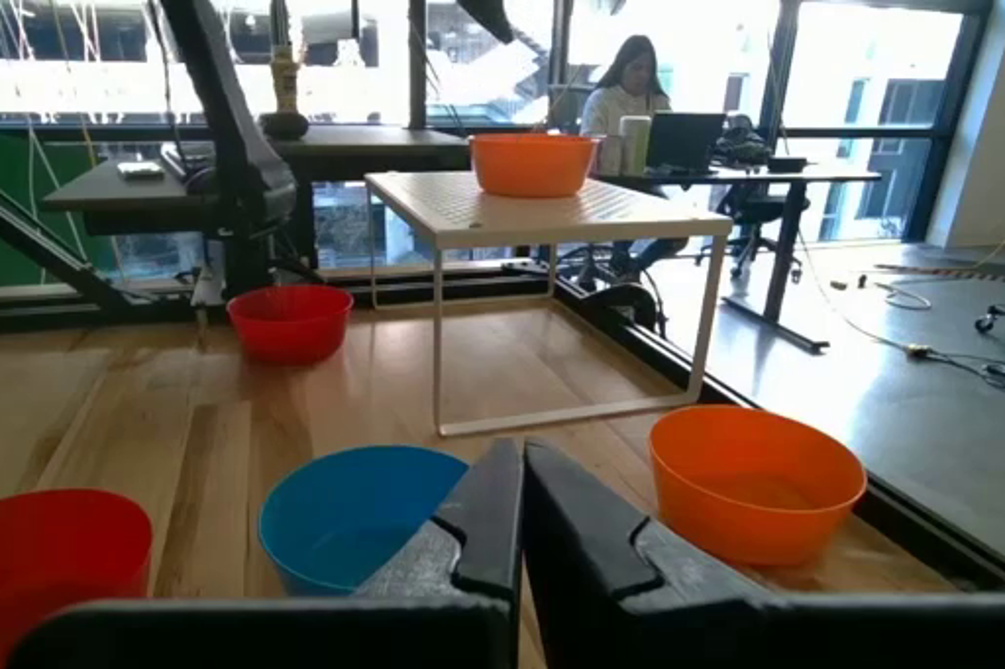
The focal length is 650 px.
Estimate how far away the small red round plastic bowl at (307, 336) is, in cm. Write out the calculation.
Actual size ≈ 10.4 cm
Edges: (232, 324), (346, 324)
Size in the image = 346 - 232 = 114 px
Depth = focal length * actual size / size in the image = 650 * 10.4 / 114 = 59.3 cm
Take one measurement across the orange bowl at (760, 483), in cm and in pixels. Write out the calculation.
Actual size ≈ 10.7 cm
Edges: (652, 454), (844, 518)
Size in the image = sqrt((844 - 652)^2 + (518 - 454)^2) = 202 px
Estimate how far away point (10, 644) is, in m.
0.301
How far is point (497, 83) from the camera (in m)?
3.347
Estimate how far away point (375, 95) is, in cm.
303.2
